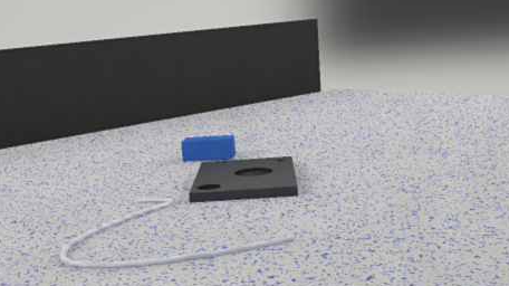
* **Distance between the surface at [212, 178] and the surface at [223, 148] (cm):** 13.3 centimeters
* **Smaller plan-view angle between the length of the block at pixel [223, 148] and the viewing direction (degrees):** 84 degrees
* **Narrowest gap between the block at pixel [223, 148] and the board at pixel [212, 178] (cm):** 4.9 centimeters
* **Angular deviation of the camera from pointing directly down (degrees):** 80 degrees
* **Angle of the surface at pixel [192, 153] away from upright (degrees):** 0 degrees
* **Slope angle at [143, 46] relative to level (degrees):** 90 degrees
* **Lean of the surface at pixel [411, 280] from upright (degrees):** 90 degrees
